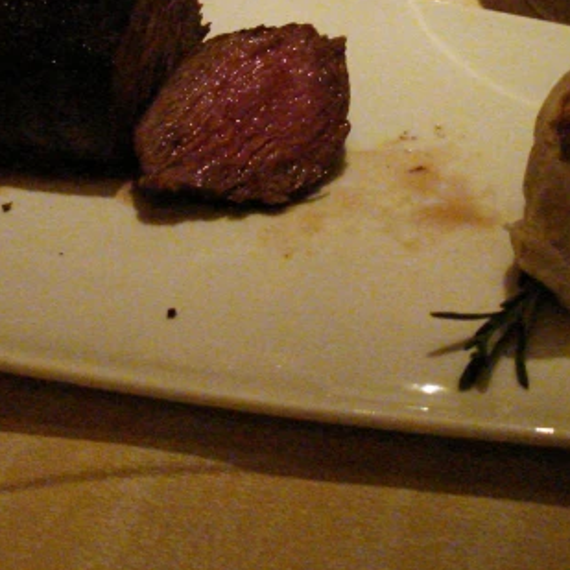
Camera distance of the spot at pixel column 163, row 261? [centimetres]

29.7 cm

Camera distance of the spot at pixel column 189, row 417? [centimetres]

27.3 cm

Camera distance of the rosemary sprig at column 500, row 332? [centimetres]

26.8 cm

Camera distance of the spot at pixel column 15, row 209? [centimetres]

31.7 cm

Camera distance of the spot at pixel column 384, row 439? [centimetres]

26.5 cm

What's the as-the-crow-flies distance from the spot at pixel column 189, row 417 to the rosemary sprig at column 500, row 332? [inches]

2.3 in

